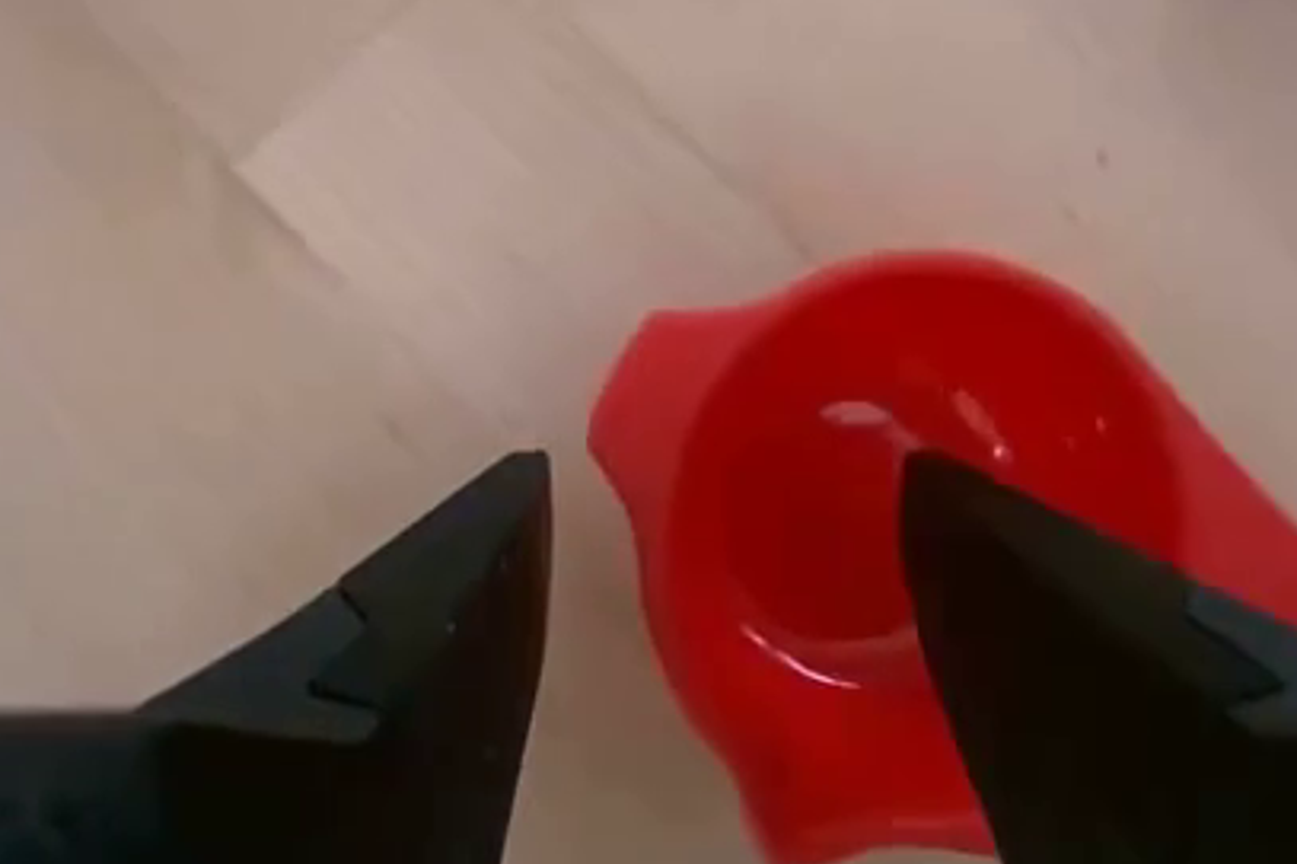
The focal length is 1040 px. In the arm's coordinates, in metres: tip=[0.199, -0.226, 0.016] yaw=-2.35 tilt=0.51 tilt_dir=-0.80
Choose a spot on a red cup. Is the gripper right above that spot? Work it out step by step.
Red cup: pixel (814, 521)
Where the gripper would land: (718, 520)
Offset right in the image ≈ 0.013 m
Offset up in the image ≈ 0.000 m
Image right, in the arm's axes = (cos(yaw), sin(yaw)) = (cos(-2.35), sin(-2.35)) = (-0.703, -0.711)
Image up, in the arm's axes = (-sin(yaw), cos(yaw)) = (0.711, -0.703)
Move = offset right · image right + offset up · image up = 0.013 · (-0.703, -0.711) + 0.000 · (0.711, -0.703) = (-0.009, -0.009) m
New position = tip + move = (0.199, -0.226) + (-0.009, -0.009) = (0.190, -0.235) m
Length of the move = √((-0.009)² + (-0.009)²) = 0.013 m
Lined up (within 0.02 m)? 0.013 < 0.02, so yes
